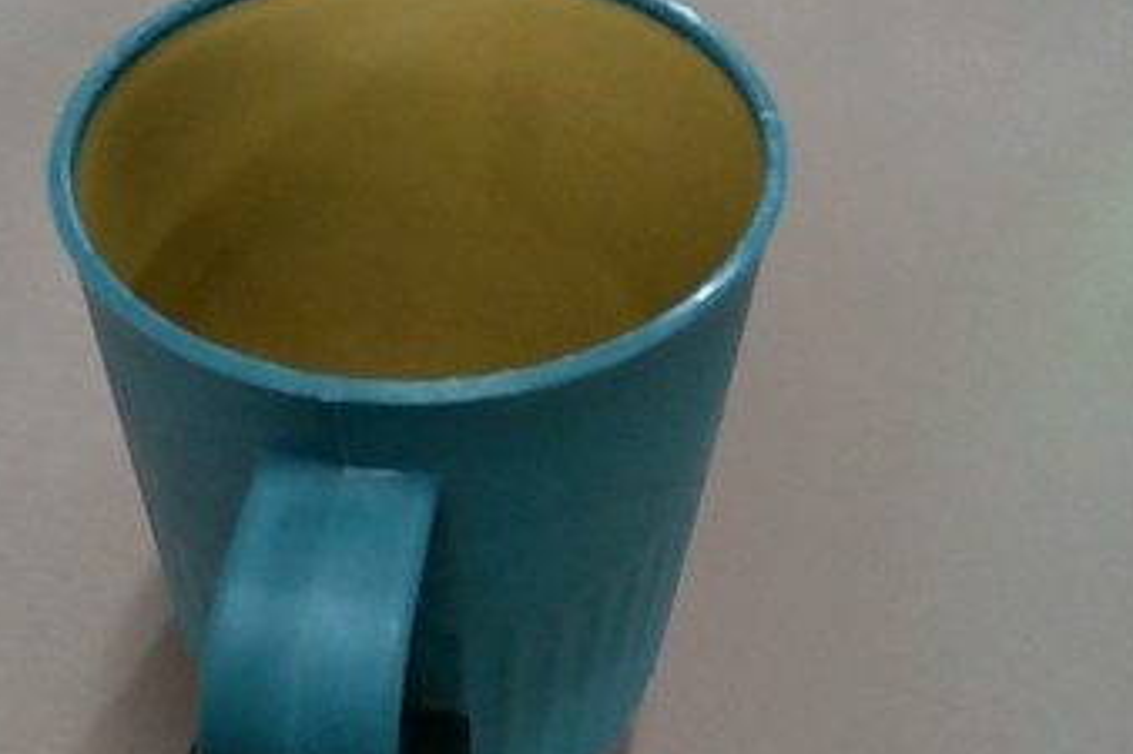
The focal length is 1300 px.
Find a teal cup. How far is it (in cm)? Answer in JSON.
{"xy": [413, 216], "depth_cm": 18.5}
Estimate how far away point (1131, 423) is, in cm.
35.3
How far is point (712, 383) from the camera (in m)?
0.14
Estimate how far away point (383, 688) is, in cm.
11.1
